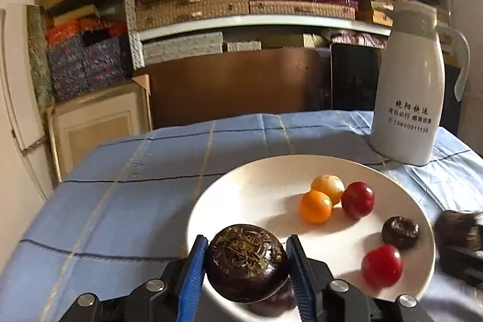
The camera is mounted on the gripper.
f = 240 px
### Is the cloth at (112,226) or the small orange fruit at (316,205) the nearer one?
the small orange fruit

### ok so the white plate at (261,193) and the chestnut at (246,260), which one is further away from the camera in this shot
the white plate

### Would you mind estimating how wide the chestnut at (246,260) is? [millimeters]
39 millimeters

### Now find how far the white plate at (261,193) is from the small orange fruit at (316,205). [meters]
0.084 meters

